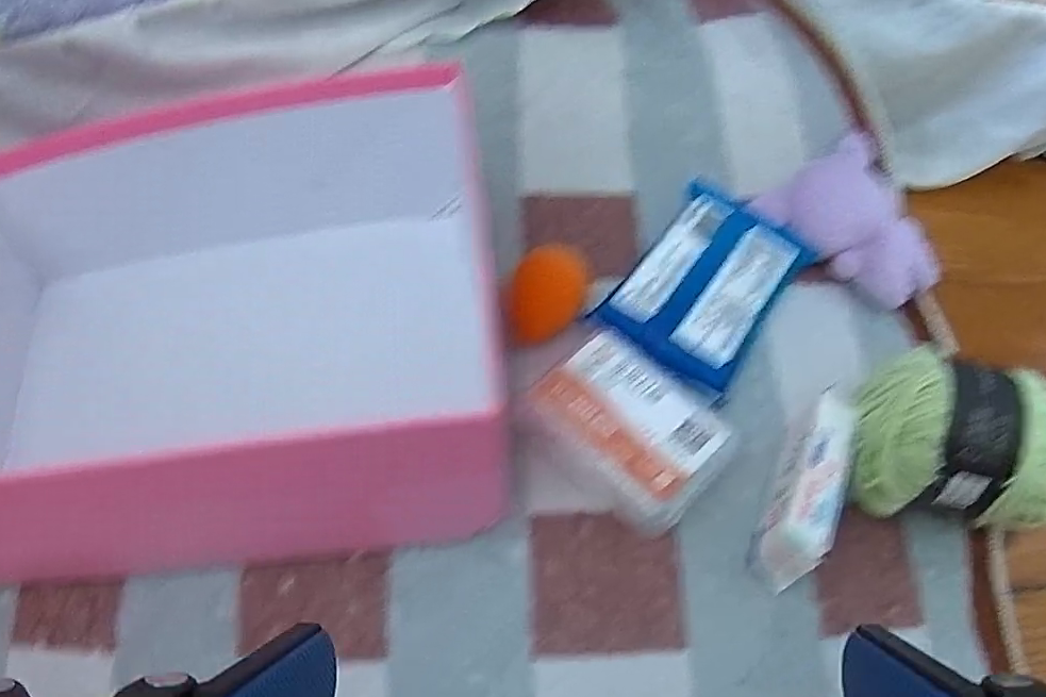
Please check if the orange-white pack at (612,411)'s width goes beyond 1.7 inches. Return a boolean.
true
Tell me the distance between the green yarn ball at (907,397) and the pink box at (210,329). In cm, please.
roughly 35.8 centimeters
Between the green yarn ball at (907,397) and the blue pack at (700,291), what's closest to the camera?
the green yarn ball
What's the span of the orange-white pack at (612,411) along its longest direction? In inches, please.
roughly 3.4 inches
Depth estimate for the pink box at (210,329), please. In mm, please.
roughly 400 millimeters
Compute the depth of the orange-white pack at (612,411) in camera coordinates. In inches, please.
roughly 14.2 inches
